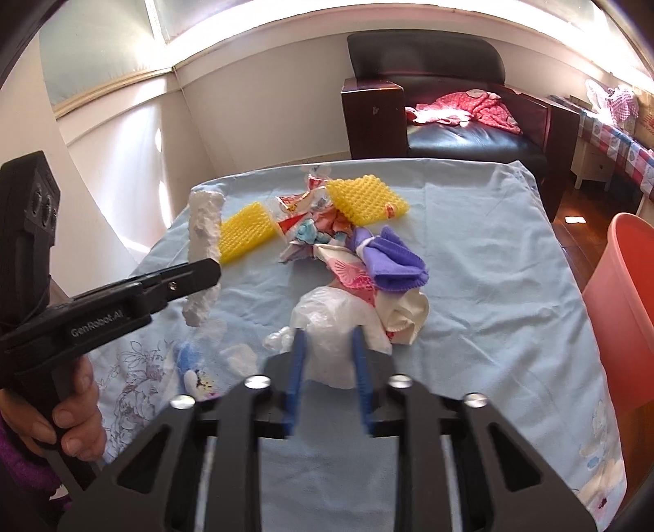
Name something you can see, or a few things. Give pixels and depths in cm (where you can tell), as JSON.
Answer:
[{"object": "purple cloth", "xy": [393, 258]}, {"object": "crumpled white plastic bag", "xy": [335, 327], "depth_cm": 12.0}]

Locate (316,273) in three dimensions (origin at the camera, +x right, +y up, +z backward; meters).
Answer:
(-0.010, -0.003, -0.222)

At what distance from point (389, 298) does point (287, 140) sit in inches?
59.11

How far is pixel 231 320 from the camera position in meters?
0.203

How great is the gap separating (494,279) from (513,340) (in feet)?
0.189

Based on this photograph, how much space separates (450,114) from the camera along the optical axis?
78.7 cm

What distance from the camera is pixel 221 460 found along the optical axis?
0.042 meters

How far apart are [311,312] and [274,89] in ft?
4.730

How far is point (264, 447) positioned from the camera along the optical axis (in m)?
0.125

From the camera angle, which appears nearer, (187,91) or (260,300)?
(260,300)

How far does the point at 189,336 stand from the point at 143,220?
1073 millimetres

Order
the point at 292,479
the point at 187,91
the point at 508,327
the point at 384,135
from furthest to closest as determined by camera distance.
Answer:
the point at 187,91 → the point at 384,135 → the point at 508,327 → the point at 292,479

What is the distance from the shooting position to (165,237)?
0.312 m

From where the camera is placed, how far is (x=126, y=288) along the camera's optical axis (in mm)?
81

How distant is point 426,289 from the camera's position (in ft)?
0.611

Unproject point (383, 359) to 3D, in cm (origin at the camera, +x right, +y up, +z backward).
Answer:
(2.1, -3.5, -9.2)

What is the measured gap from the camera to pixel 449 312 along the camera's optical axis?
168 millimetres

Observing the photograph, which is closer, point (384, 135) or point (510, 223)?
point (510, 223)
